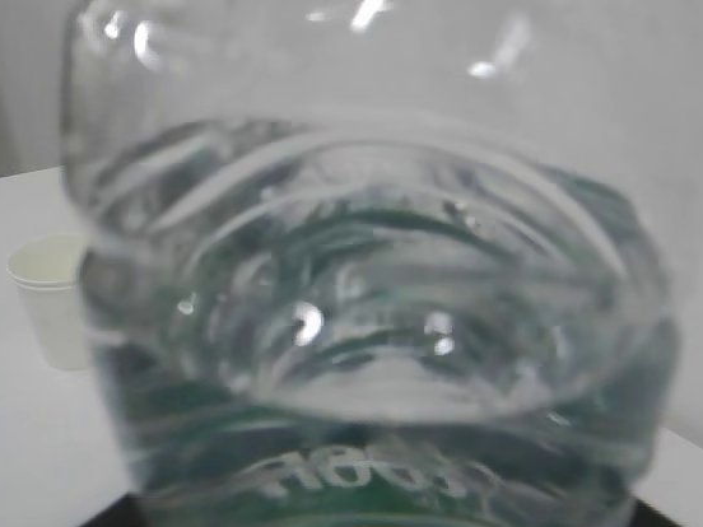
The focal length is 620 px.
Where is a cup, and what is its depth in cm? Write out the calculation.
Position in the image: (49, 299)
Endpoints: (44, 236), (50, 365)
Apparent span = sqrt((50 - 44)^2 + (365 - 236)^2) = 129 px
Real span: about 9.8 cm
Distance from the camera = focal length * real span / apparent span = 620 * 9.8 / 129 = 47.1 cm
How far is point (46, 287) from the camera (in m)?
0.427
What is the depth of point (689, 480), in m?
0.465
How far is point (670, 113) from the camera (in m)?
0.405
